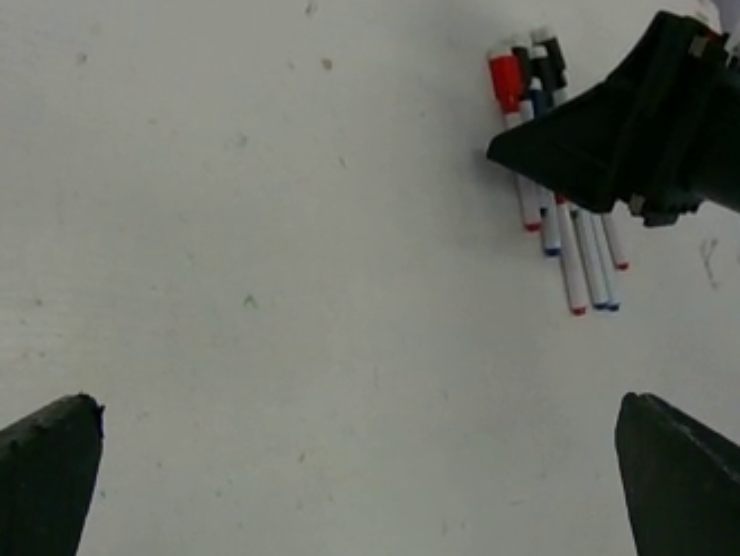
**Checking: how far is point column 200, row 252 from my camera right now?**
~13.7 in

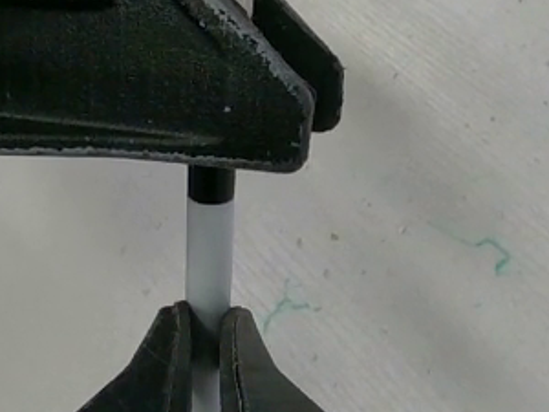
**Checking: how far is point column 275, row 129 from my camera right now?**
~4.2 in

